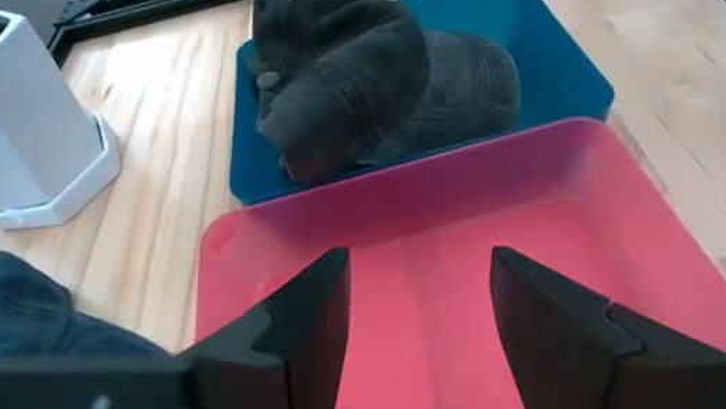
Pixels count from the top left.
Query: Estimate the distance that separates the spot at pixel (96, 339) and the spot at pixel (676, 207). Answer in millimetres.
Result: ~405 millimetres
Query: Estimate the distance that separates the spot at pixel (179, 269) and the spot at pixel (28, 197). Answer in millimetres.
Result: ~157 millimetres
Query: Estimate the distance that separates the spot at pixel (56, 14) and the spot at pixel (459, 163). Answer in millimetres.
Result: ~658 millimetres
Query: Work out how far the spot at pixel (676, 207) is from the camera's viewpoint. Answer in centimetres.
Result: ~29.9 centimetres
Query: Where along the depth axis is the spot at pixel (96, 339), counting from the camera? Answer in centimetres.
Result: ~31.7 centimetres
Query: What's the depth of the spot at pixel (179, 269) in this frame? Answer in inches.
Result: ~14.3 inches
